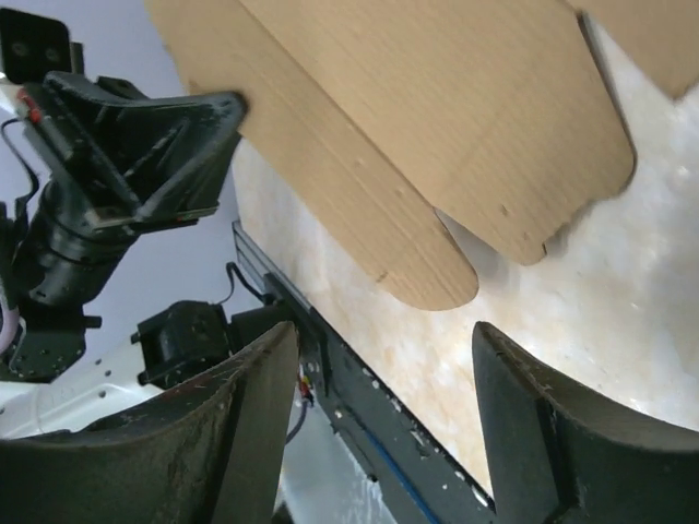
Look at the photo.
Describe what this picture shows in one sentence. Brown cardboard flaps lie over a light-coloured table, with a black and white robot arm on the left and the camera's own open black gripper at the bottom.
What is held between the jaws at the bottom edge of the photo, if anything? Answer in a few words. Nothing, they are empty
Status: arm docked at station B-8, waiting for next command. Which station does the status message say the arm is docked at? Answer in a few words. Station B-8
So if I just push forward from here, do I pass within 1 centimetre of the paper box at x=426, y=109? no
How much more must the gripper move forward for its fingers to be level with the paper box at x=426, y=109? 9.0 centimetres
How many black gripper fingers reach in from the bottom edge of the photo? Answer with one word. Two
